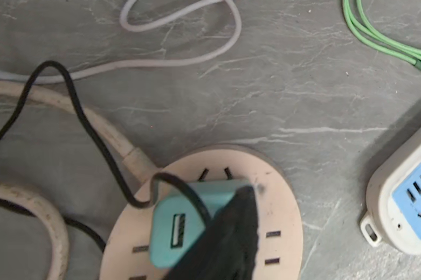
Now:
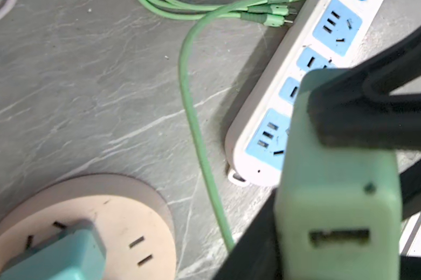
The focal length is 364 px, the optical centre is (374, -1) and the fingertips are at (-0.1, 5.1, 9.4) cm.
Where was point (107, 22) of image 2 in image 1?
[317, 25]
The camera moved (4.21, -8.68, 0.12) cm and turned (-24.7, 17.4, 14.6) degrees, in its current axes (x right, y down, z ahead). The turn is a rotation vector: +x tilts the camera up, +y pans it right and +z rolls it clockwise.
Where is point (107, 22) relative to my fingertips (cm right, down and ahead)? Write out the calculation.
Same point in image 1: (317, 25)
Lens distortion: small
Without the rotation = (317, 25) rotated by (24.7, -17.4, -14.6) degrees = (174, -111)
Parallax in y = -111 - 22 = -133 px
Pixels from centre = -111 - (-1) = -110 px
Depth = (focal length · move down - pixels from centre · move ahead) / parallax = (364 · (-8.68) - (-110) · 0.12) / (-133) = (-3159.52 - (-13.2)) / (-133) = -3146.32 / (-133) = 23.7 cm
Right of the camera = (x - centre x) · depth / focal length = (107 - 374) · 23.7 / 364 = -17.4 cm
Down from the camera = (y - centre y) · depth / focal length = (22 - (-1)) · 23.7 / 364 = 1.5 cm
From the fingertips = (right, down, depth) - fingertips = (-17.4, 1.5, 23.7) - (-0.1, 5.1, 9.4) = (-17.3, -3.6, 14.3) cm
Is that point where the fingertips would close? no
